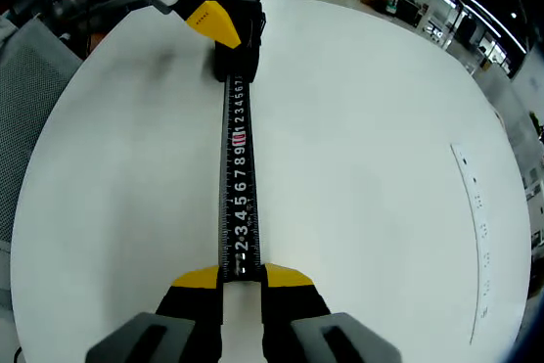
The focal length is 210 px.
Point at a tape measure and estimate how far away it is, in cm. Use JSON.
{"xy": [240, 256], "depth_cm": 11.5}
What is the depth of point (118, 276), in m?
0.12
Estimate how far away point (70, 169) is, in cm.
15.6
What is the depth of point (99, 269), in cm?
11.9
